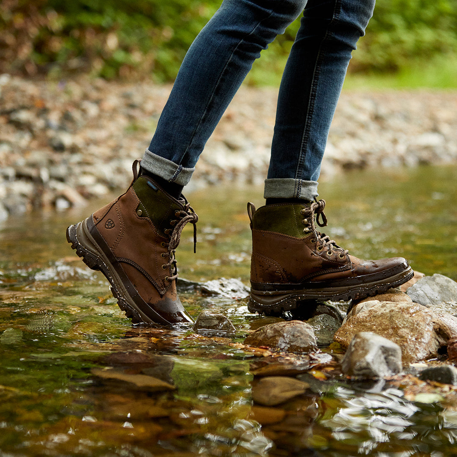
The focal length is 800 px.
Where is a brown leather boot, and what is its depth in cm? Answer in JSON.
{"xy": [309, 261], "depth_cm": 142.7}
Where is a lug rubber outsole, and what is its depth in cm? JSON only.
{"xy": [323, 295], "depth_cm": 143.2}
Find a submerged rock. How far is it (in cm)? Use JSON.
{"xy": [133, 378], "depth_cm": 111.3}
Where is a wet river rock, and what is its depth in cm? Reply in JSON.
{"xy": [285, 337], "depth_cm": 125.0}
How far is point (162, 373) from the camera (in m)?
1.138
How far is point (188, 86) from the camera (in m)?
1.286
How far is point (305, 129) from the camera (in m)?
1.410
